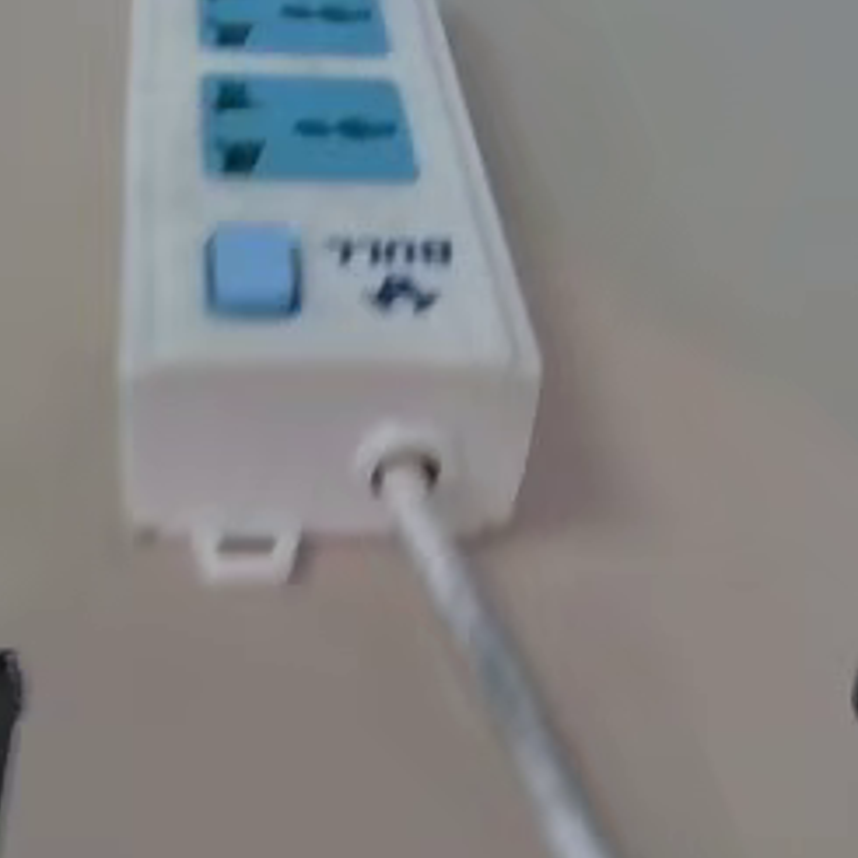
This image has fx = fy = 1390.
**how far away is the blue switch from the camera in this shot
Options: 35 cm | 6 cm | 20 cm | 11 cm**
20 cm

